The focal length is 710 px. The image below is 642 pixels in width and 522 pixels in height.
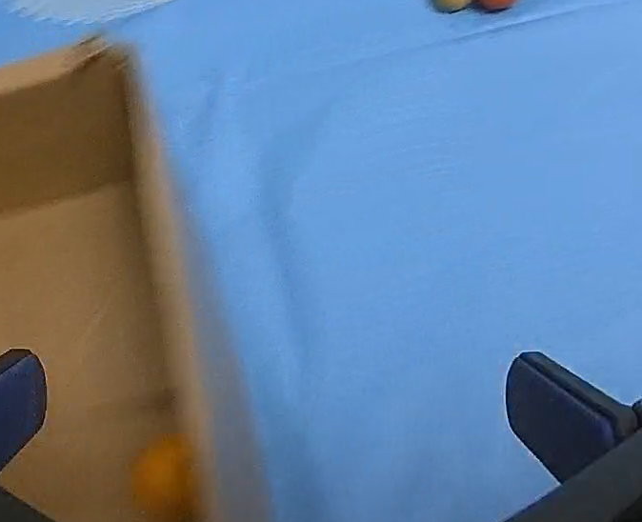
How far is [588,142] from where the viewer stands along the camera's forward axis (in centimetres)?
40.8

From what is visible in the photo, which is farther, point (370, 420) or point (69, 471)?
point (370, 420)

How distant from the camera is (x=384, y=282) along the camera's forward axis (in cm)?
38.1

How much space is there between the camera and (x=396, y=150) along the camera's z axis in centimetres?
41.9

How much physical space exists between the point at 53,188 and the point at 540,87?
1.001 ft

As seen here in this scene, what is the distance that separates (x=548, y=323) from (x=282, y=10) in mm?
283

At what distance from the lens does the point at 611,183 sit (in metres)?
0.394

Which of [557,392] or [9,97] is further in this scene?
[9,97]

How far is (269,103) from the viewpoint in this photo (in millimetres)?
445

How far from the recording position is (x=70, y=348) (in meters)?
0.347

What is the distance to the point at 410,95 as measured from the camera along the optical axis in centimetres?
43.7

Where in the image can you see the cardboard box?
[148, 215]

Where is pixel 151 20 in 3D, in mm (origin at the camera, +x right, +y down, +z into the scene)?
(-124, -176, 491)

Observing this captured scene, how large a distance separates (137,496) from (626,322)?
0.259m

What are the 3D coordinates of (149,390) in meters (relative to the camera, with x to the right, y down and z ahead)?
(-0.082, 0.064, 0.333)

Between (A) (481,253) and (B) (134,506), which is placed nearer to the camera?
(B) (134,506)

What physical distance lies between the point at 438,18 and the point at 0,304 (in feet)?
1.108

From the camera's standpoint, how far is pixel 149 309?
35.3cm
